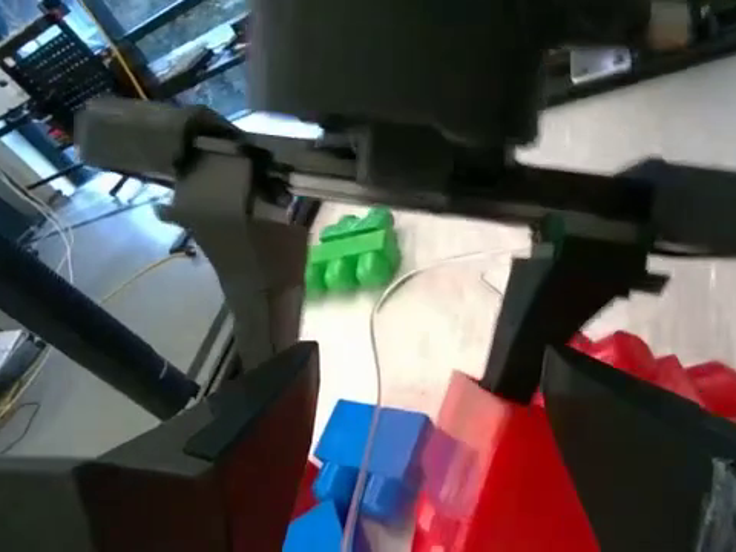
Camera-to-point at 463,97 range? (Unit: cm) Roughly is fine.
8 cm
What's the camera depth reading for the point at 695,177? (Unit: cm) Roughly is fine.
11 cm
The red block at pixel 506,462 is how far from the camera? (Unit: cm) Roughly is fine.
13 cm
